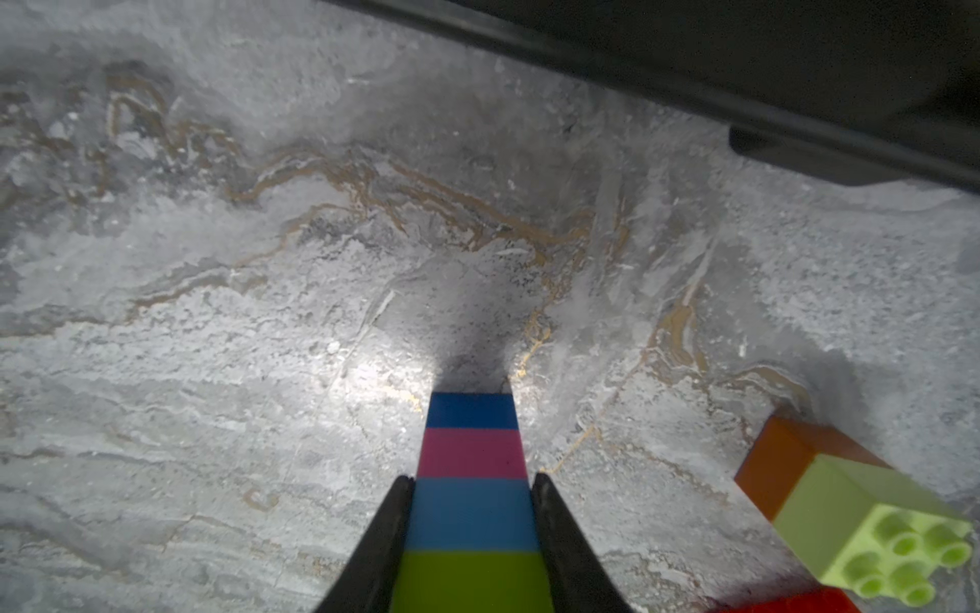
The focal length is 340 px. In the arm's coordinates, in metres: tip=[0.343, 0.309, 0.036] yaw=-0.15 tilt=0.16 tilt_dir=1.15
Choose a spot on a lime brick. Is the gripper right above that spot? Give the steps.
Lime brick: at (474, 582)
Spot straight below the gripper: (474, 425)
Error right in the picture ≈ -0.001 m
Error up in the picture ≈ 0.009 m, after correcting for the viewing angle (in raw pixels, the point is below the landing spot)
Picture right, in the arm's axes = (cos(yaw), sin(yaw)) = (cos(-0.15), sin(-0.15)) = (0.989, -0.149)
Picture up, in the arm's axes = (-sin(yaw), cos(yaw)) = (0.149, 0.989)
Move = error right * picture right + error up * picture up = -0.001 * (0.989, -0.149) + 0.009 * (0.149, 0.989) = (0.000, 0.009) m
Goal = tip + move = (0.343, 0.309) + (0.000, 0.009) = (0.343, 0.318) m
Distance to move = sqrt(0.000^2 + 0.009^2) = 0.009 m
Lined up (within 0.02 m)? 0.009 < 0.02, so yes
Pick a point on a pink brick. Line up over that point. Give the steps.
Pink brick: at (478, 452)
Spot straight below the gripper: (474, 425)
Error right in the picture ≈ 0.000 m
Error up in the picture ≈ 0.011 m, after correcting for the viewing angle (in raw pixels, the point is below the landing spot)
Picture right, in the arm's axes = (cos(yaw), sin(yaw)) = (cos(-0.15), sin(-0.15)) = (0.989, -0.149)
Picture up, in the arm's axes = (-sin(yaw), cos(yaw)) = (0.149, 0.989)
Move = error right * picture right + error up * picture up = 0.000 * (0.989, -0.149) + 0.011 * (0.149, 0.989) = (0.002, 0.011) m
Goal = tip + move = (0.343, 0.309) + (0.002, 0.011) = (0.345, 0.320) m
Distance to move = sqrt(0.002^2 + 0.011^2) = 0.011 m
Lined up before the move (within 0.02 m)? 0.011 < 0.02, so yes
